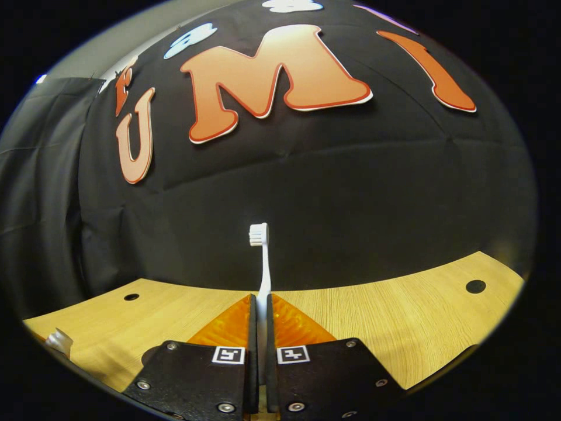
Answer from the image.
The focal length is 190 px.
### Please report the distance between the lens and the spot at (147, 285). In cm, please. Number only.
41.4

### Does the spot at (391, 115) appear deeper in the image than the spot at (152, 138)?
no

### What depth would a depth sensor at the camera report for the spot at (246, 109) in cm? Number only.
28.0

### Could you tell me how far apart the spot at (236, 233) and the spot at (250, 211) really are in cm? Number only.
6.1

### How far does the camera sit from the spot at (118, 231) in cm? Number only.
47.0

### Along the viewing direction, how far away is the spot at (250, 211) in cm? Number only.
32.8

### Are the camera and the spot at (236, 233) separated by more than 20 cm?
yes

